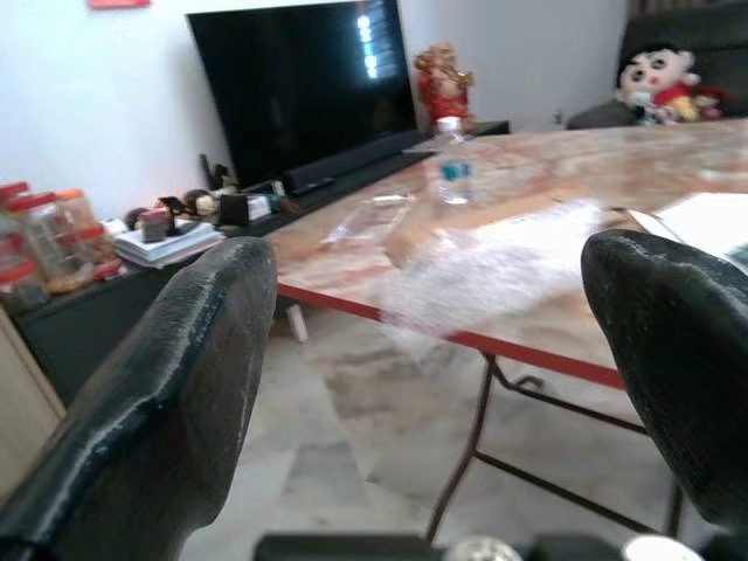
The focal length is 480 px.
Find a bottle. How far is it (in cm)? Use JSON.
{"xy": [456, 168], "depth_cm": 74.2}
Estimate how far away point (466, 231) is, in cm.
52.6
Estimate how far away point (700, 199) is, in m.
0.512
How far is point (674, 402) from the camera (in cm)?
7.2
